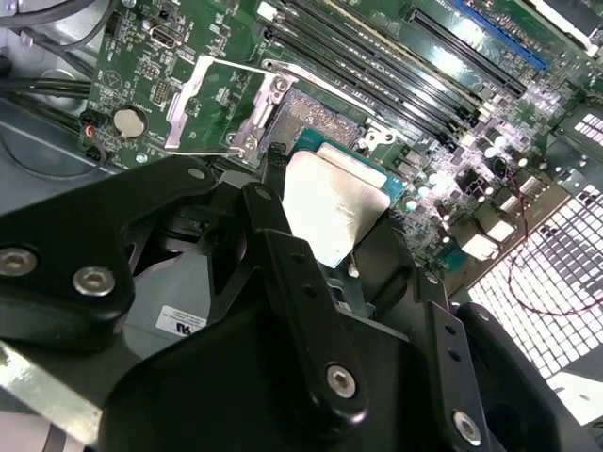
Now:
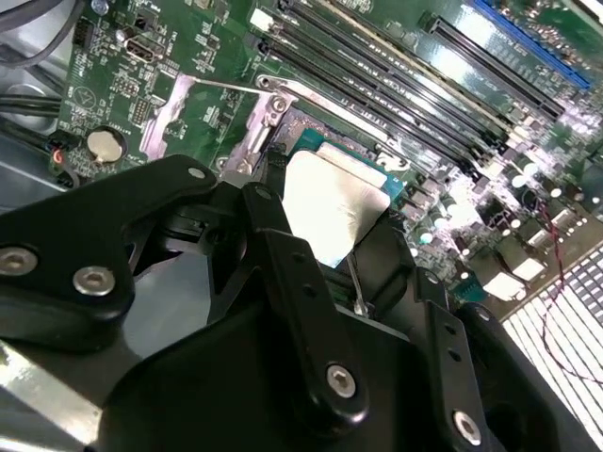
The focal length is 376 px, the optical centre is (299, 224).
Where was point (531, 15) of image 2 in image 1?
[487, 5]
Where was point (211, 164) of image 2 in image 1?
[221, 139]
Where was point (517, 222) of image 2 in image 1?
[490, 190]
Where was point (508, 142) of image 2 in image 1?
[479, 117]
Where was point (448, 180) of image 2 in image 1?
[429, 152]
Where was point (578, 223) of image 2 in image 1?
[543, 189]
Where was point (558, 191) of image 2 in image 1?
[524, 161]
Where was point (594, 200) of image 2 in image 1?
[557, 169]
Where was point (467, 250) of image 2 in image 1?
[448, 216]
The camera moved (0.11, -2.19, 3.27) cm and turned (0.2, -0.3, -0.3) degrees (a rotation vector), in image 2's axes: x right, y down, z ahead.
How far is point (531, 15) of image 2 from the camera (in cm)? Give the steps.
Same point in image 1: (487, 5)
Lens distortion: small
With the camera's turn undone = (487, 5) rotated by (-0.2, 0.3, 0.3) degrees = (490, 7)
Shift in x = 490 − 531 = -41 px
Pixels from centre = 490 − 299 = 191 px
Depth = (focal length × move right − pixels from centre × move ahead) / shift = (376 × 0.11 − 191 × 3.27) / (-41) = (41.36 − 624.57) / (-41) = -583.21 / (-41) = 14.2 cm
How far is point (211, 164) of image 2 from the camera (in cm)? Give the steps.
Same point in image 1: (221, 139)
Lens distortion: small
With the camera's turn undone = (221, 139) rotated by (-0.2, 0.3, 0.3) degrees = (224, 140)
Shift in y = 140 − 164 = -24 px
Pixels from centre = 140 − 224 = -84 px
Depth = (focal length × move down − pixels from centre × move ahead) / shift = (376 × (-2.19) − (-84) × 3.27) / (-24) = (-823.44 − (-274.68)) / (-24) = -548.76 / (-24) = 22.9 cm
